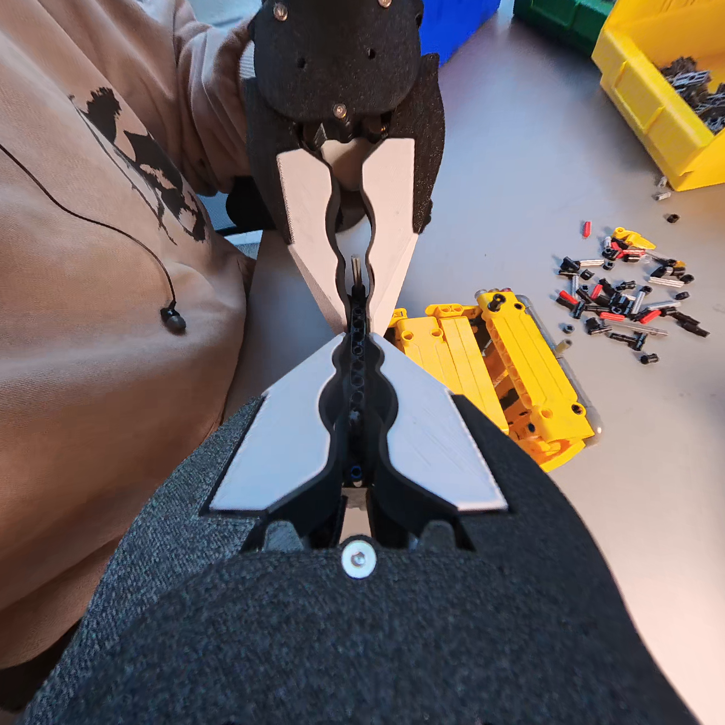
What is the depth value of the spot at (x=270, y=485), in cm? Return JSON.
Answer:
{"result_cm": 6.8}
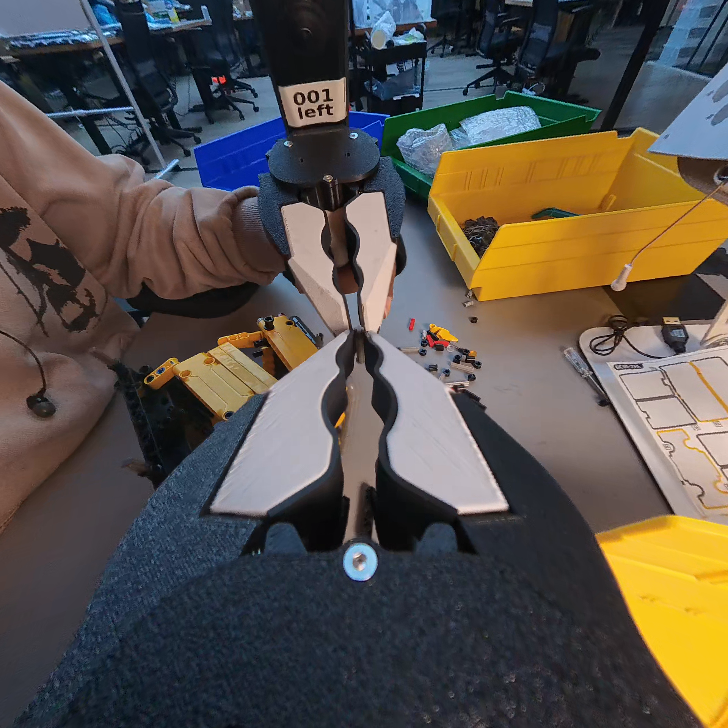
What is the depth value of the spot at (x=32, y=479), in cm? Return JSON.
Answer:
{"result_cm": 25.9}
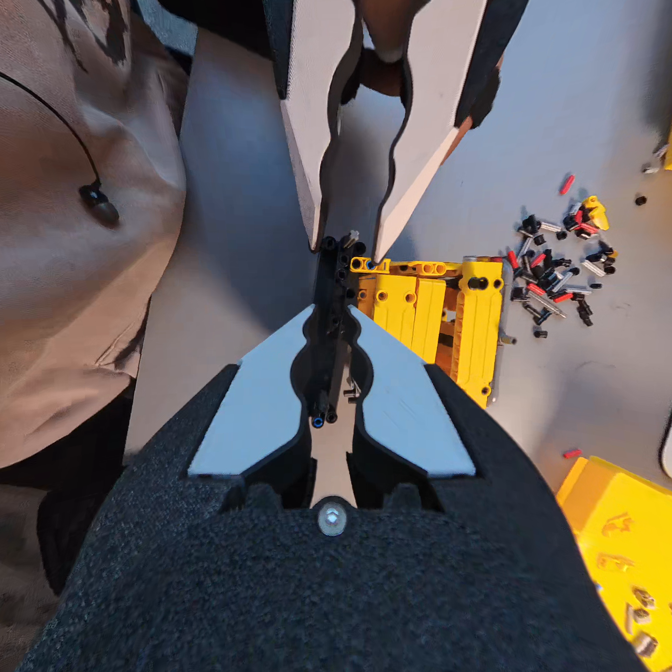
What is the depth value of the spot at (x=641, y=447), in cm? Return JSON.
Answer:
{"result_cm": 28.0}
